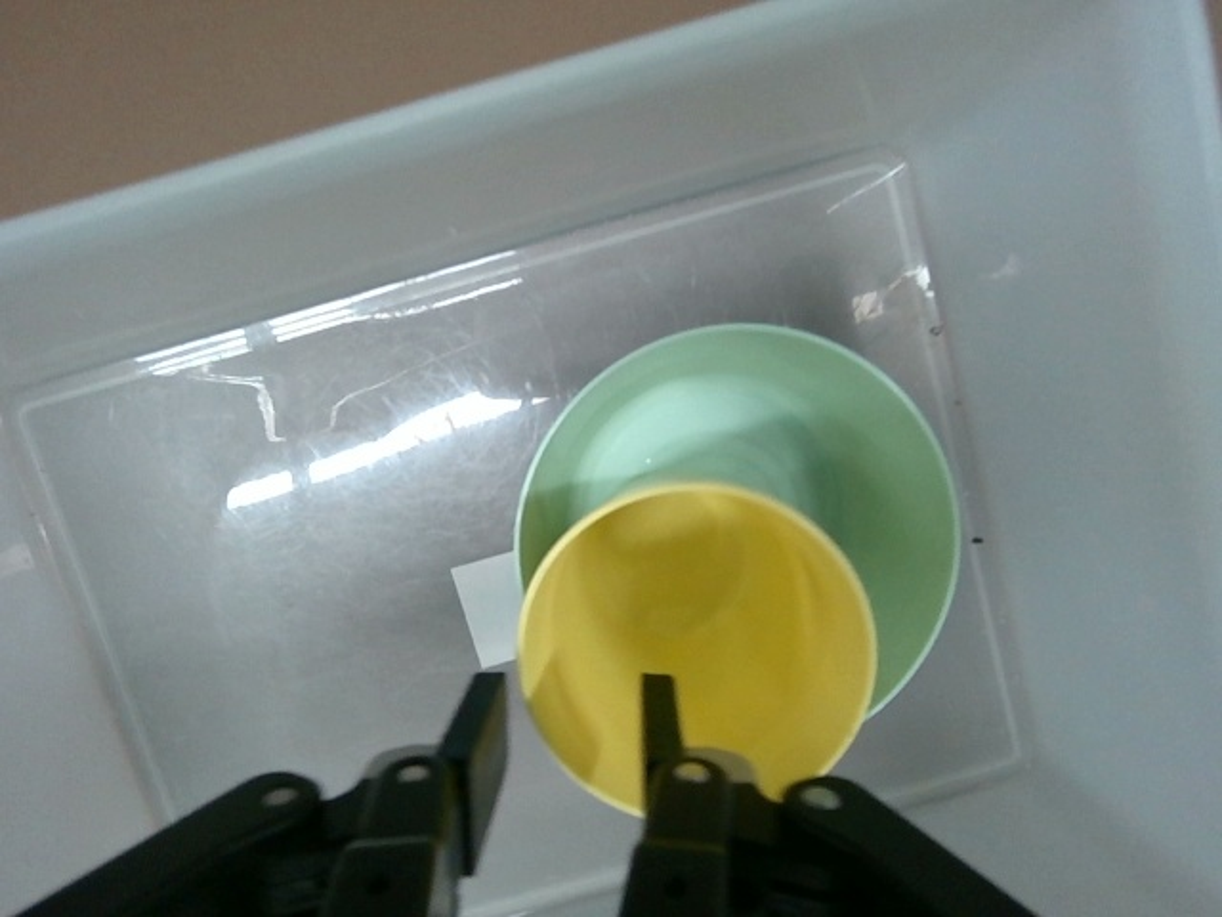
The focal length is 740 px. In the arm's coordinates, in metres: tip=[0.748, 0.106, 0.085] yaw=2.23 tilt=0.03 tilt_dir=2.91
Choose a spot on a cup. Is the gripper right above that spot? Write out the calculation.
Cup: pixel (707, 583)
Going straight down, the gripper lands at: (570, 746)
Offset right in the image ~ 0.041 m
Offset up in the image ~ 0.020 m
Image right, in the arm's axes = (cos(yaw), sin(yaw)) = (cos(2.23), sin(2.23)) = (-0.612, 0.790)
Image up, in the arm's axes = (-sin(yaw), cos(yaw)) = (-0.790, -0.612)
Move = offset right * image right + offset up * image up = 0.041 * (-0.612, 0.790) + 0.020 * (-0.790, -0.612) = (-0.041, 0.020) m
Target = tip + move = (0.748, 0.106) + (-0.041, 0.020) = (0.707, 0.126) m
Length of the move = sqrt((-0.041)**2 + 0.020**2) = 0.046 m
Lined up (within 0.02 m)? 0.046 >= 0.02, so no
